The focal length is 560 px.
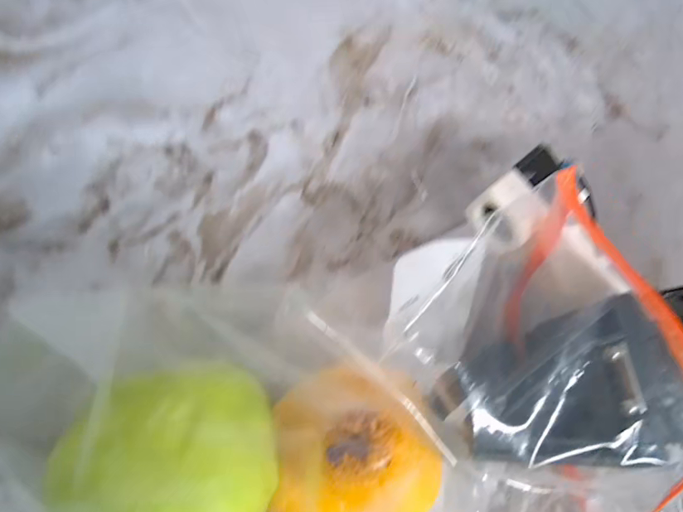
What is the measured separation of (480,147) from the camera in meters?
0.35

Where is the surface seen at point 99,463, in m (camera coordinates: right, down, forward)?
(-0.064, 0.054, 0.170)

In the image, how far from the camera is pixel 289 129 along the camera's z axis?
295 millimetres

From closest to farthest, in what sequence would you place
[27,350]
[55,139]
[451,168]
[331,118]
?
[27,350], [55,139], [331,118], [451,168]

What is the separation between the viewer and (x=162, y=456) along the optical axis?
170mm

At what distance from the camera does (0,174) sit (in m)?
0.24

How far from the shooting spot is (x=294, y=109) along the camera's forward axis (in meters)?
0.30

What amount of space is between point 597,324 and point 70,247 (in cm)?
21.0

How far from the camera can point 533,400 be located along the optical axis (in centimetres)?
20.7

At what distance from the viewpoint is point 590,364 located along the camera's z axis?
0.21 meters

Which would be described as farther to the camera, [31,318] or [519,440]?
[31,318]

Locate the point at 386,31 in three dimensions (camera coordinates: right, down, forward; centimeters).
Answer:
(3.0, -12.5, 33.8)

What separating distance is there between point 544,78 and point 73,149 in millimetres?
298

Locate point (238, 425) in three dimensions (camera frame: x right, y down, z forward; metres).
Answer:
(-0.030, 0.049, 0.182)

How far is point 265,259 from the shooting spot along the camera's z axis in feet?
0.89

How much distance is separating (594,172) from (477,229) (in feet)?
0.57

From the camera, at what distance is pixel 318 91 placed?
1.009 ft

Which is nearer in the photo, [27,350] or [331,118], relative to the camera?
[27,350]

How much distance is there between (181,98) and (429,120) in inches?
5.37

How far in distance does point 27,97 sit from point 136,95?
0.04 meters

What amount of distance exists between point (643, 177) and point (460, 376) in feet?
0.97

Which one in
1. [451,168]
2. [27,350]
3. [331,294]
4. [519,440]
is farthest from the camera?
[451,168]

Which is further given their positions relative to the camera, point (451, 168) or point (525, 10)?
point (525, 10)
